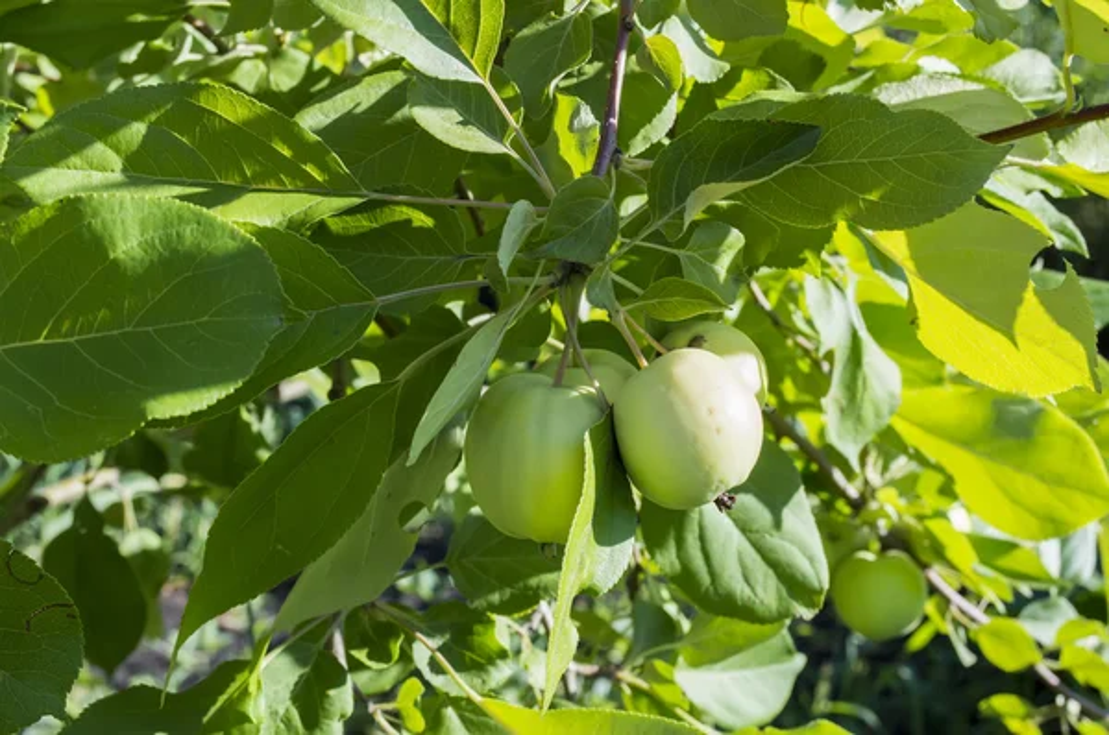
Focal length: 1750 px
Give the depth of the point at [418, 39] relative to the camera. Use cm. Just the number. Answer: 55.2
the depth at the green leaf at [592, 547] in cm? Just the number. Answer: 49.2
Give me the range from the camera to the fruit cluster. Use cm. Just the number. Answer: 50.2
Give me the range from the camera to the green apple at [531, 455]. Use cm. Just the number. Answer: 51.0
